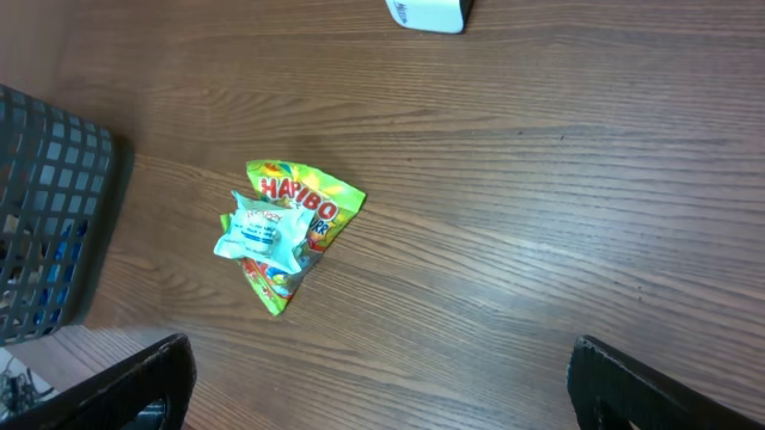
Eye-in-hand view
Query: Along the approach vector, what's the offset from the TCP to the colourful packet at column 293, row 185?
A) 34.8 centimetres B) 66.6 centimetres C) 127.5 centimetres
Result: A
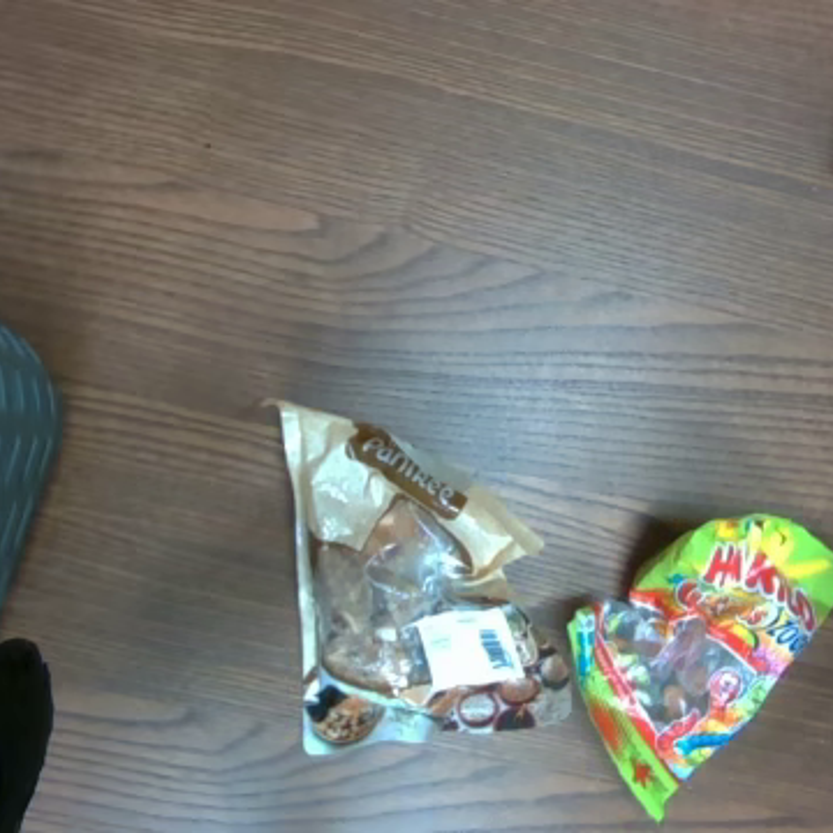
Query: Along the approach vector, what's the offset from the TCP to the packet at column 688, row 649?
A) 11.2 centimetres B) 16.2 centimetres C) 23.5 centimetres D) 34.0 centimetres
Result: C
